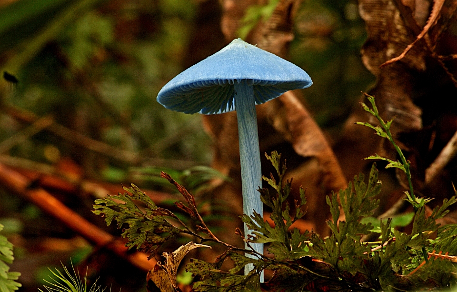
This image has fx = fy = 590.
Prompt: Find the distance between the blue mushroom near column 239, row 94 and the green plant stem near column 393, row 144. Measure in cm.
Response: About 3.6 cm, straight-line.

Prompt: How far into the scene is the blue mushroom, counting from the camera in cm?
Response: The camera is 13.3 cm from the blue mushroom.

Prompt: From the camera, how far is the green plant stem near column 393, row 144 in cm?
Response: Depth: 11.6 cm.

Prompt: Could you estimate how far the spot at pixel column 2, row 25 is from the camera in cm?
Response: 19.2 cm or so.

